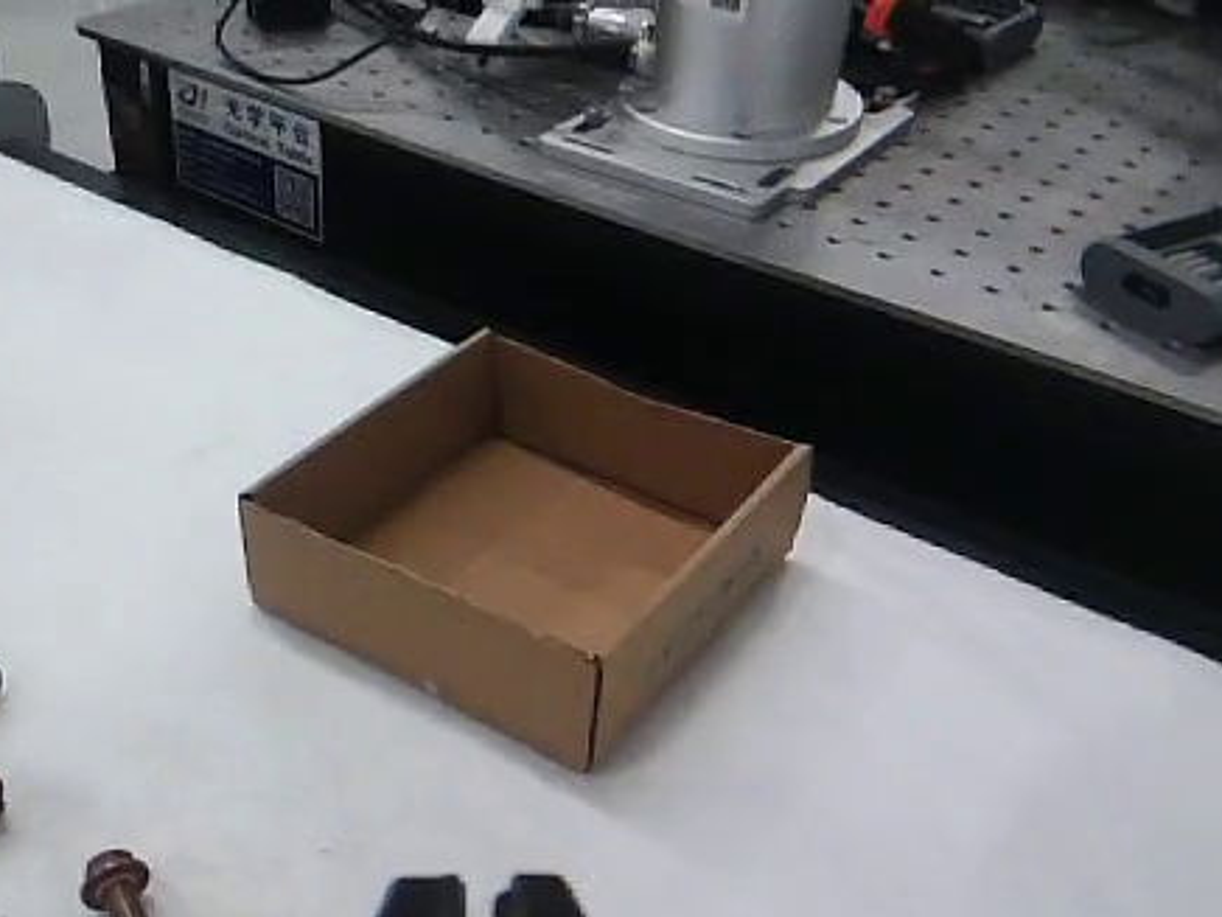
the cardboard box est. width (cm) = 15.8
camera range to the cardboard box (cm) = 54.5
